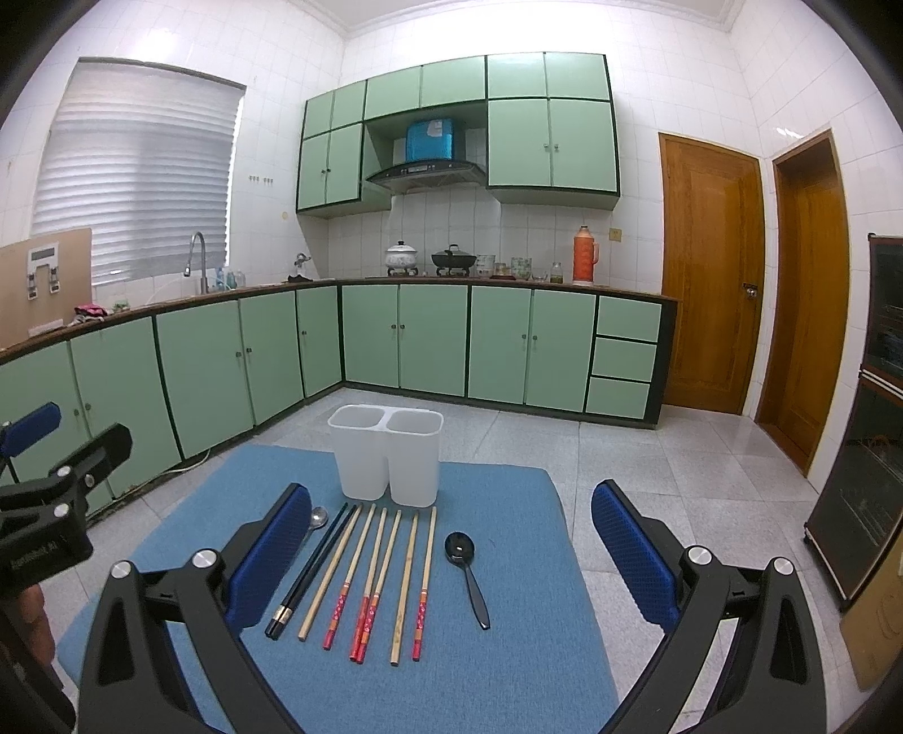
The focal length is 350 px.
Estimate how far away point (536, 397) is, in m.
2.051
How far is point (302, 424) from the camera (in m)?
1.871
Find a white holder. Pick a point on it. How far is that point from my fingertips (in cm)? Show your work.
Where the fingertips would meet: at (454, 479), depth ≈ 12.9 cm
White holder: at (386, 450), depth ≈ 44.7 cm
Forward = object depth - fingertip depth = 44.7 - 12.9 = 31.8 cm
Right of the fingertips ≈ -8.6 cm
Down from the fingertips ≈ 5.2 cm
Total distance = √(forward² + right² + down²) = √(31.8² + (-8.6)² + 5.2²) = 33.4 cm
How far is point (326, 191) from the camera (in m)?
2.206
